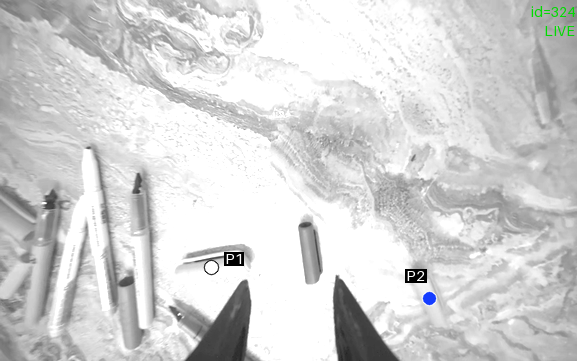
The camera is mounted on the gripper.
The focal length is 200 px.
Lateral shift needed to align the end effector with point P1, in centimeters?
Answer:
left by 5.8 centimeters
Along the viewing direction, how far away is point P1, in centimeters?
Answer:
~15.3 centimeters
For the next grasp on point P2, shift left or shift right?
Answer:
right
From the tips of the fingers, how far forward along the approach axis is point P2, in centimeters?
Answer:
~3.1 centimeters
